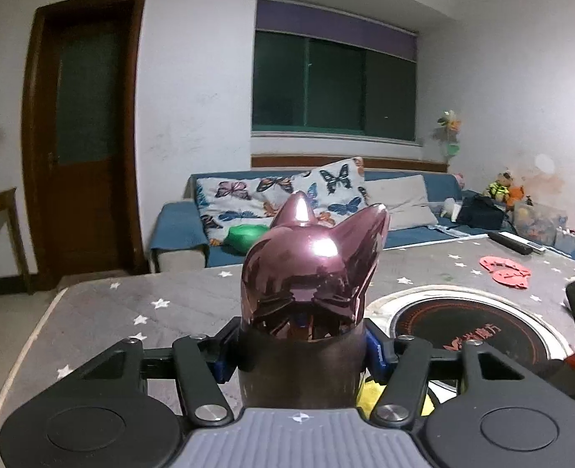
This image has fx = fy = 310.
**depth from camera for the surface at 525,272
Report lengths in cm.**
about 54 cm

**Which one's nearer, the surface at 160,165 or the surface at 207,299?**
the surface at 207,299

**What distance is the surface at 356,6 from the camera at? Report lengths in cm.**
about 257 cm

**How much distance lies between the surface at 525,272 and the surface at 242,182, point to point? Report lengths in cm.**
about 165 cm

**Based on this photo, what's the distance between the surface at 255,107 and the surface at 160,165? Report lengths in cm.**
about 121 cm

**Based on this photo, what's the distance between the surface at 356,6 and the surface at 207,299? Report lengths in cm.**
about 335 cm

